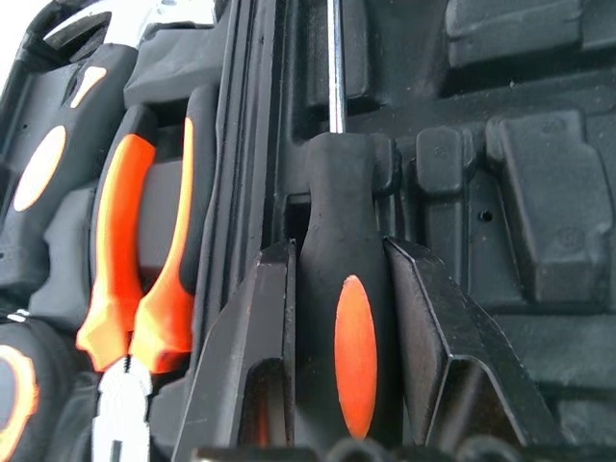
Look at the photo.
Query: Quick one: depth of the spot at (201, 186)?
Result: about 12.4 cm
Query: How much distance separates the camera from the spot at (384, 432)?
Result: about 7.1 cm
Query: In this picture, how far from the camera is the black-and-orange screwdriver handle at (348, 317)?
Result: about 7.5 cm
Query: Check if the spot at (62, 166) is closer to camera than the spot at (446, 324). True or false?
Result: false
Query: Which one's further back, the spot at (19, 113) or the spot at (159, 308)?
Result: the spot at (19, 113)
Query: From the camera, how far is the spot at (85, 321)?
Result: about 12.6 cm
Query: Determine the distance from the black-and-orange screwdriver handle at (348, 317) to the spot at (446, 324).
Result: about 1.9 cm
